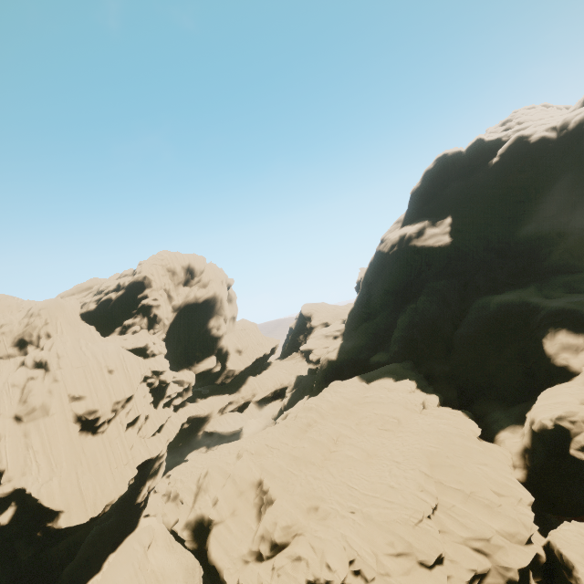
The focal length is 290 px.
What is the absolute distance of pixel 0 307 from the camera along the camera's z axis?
58.9m

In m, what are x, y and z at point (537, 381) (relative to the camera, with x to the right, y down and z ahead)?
(23.25, 8.50, 27.61)

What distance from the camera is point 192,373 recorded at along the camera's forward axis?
233ft

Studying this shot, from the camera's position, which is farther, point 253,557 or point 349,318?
point 349,318

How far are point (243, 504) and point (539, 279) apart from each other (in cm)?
4086

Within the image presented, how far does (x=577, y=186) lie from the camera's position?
3409 centimetres

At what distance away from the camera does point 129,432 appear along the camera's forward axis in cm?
4594

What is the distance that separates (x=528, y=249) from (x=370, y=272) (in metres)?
22.2

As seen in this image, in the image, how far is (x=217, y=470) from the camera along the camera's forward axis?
98.6 ft

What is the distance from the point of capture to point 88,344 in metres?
49.9

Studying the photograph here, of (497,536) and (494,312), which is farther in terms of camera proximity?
(494,312)

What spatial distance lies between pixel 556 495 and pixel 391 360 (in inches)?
821

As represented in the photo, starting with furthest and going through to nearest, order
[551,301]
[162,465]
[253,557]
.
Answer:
1. [162,465]
2. [551,301]
3. [253,557]

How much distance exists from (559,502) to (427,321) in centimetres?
2066

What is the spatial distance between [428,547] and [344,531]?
5106 millimetres

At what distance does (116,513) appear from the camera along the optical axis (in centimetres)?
4594

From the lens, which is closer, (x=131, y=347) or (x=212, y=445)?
(x=131, y=347)

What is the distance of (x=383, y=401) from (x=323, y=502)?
12168 mm

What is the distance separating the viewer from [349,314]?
58844 millimetres

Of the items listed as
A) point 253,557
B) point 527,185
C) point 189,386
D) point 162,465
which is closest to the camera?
point 253,557

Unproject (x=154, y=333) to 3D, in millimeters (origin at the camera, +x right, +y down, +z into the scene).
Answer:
(-29395, 8887, 62500)

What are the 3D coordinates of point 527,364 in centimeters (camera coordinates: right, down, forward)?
(2349, 722, 2908)

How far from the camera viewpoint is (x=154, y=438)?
50.5 metres
